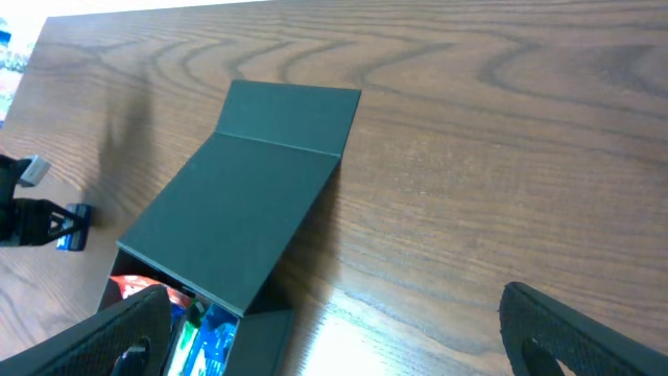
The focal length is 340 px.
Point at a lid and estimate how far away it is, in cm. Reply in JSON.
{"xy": [212, 233], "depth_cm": 34.7}
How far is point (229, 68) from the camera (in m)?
0.481
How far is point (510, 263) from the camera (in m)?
0.272
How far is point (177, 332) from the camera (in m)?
0.334
